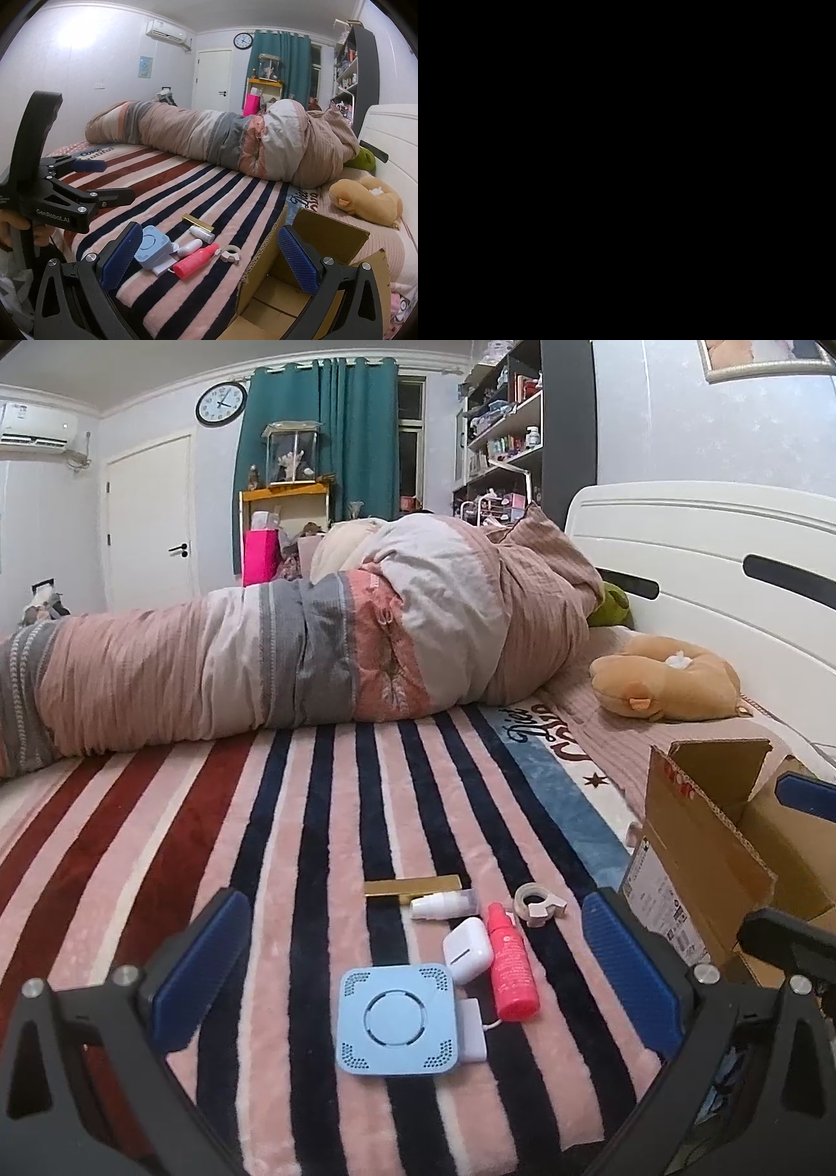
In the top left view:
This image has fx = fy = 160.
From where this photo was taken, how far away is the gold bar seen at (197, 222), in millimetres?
It's roughly 391 mm from the lens.
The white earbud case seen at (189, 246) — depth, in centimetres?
Roughly 30.3 cm from the viewpoint.
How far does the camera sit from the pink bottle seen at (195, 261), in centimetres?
27.4 cm, roughly.
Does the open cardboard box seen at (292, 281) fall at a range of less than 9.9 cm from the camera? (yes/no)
no
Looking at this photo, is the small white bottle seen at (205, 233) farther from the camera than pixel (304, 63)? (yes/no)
no
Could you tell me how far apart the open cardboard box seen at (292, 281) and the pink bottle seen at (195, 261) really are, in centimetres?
I'd say 19.8 cm.
